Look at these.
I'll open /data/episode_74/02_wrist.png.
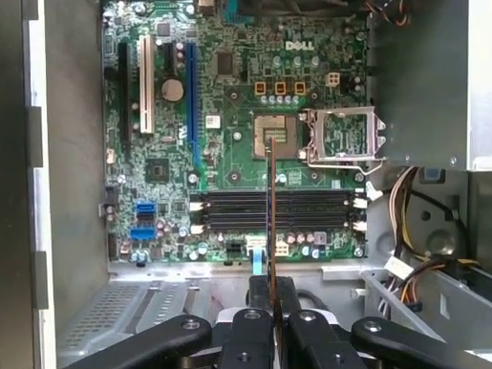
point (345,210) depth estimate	14 in
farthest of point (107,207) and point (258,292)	Point (107,207)
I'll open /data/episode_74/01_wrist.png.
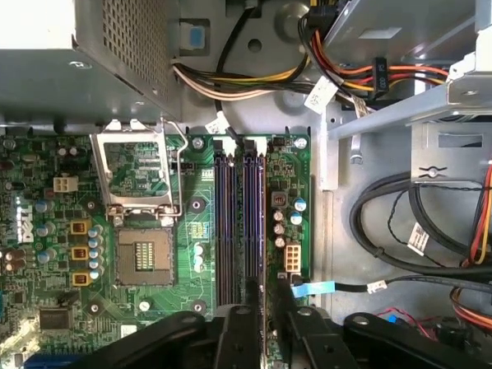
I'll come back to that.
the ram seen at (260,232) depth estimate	8 in
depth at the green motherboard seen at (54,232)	9 in
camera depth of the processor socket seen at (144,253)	9 in
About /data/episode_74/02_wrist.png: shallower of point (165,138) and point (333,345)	Point (333,345)
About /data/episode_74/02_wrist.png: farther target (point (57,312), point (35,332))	Point (57,312)
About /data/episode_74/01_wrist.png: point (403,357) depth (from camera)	3 in
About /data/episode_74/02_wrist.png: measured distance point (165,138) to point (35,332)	8 in
